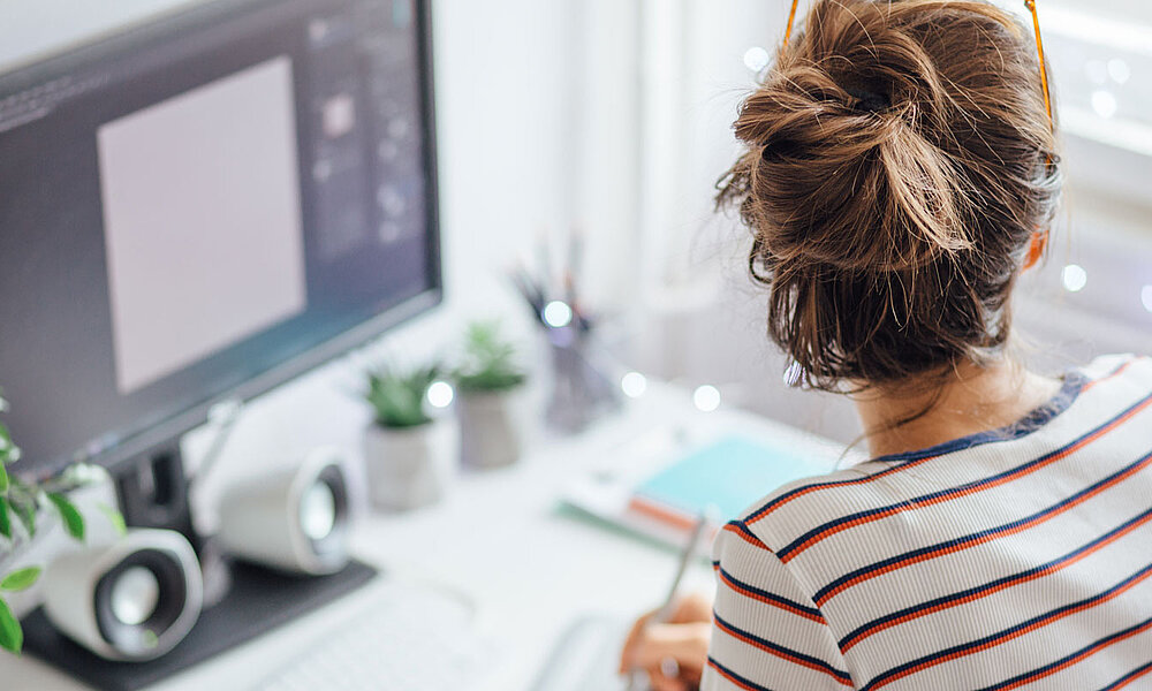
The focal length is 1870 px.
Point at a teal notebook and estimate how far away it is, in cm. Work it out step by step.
Pixel: (726, 476)
Endpoints: (636, 494), (825, 460)
Apparent size = √((825 − 636)² + (494 − 460)²) = 192 px
Actual size ≈ 16.2 cm
Distance from the camera = focal length × actual size ÷ apparent size = 1870 × 16.2 ÷ 192 = 157.8 cm
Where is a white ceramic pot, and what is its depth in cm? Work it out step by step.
Pixel: (410, 463)
Endpoints: (368, 490), (459, 433)
Apparent size = √((459 − 368)² + (490 − 433)²) = 107 px
Actual size ≈ 8.9 cm
Distance from the camera = focal length × actual size ÷ apparent size = 1870 × 8.9 ÷ 107 = 155.5 cm
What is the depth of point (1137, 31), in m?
1.701
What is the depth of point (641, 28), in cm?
184.1
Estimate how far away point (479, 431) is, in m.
1.620
